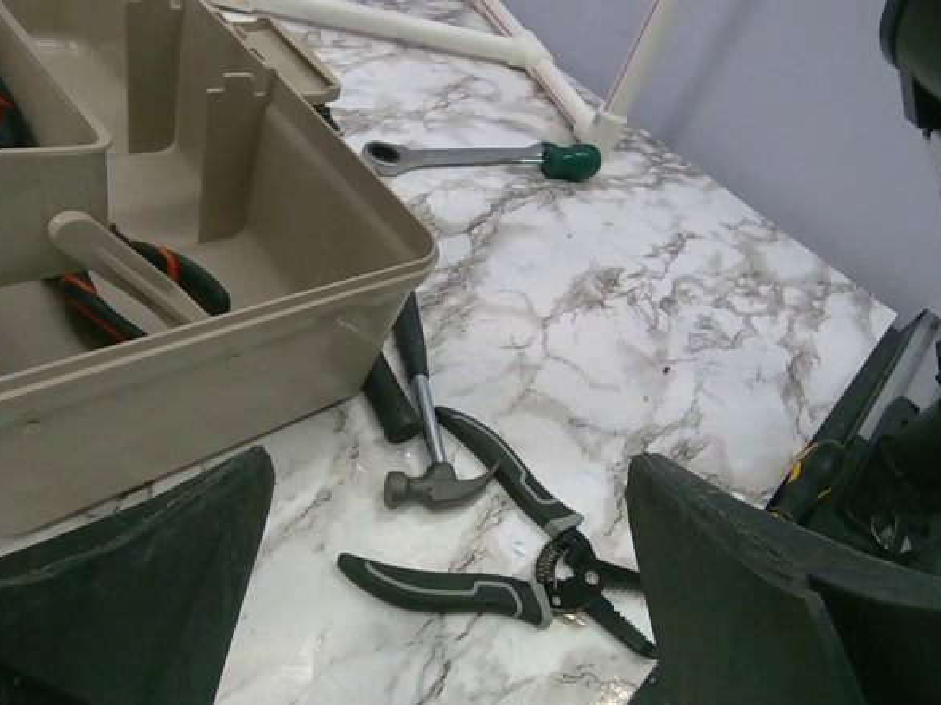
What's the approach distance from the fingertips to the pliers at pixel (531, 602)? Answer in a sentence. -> The fingertips would come level with the pliers at pixel (531, 602) after a forward move of 3.3 cm.
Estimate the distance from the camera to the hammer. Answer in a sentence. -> The camera sees the hammer at a depth of 32.0 cm.
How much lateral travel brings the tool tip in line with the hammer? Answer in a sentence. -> The arm's lateral step to align the jaws with the hammer is 1.5 cm left.
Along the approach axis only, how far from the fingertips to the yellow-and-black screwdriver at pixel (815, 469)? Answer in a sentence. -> Only counting the approach direction, the yellow-and-black screwdriver at pixel (815, 469) is forward of the fingertip plane by 15.7 cm.
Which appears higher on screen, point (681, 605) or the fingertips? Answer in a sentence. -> The fingertips are higher in the camera image.
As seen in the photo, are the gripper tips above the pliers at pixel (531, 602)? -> Yes.
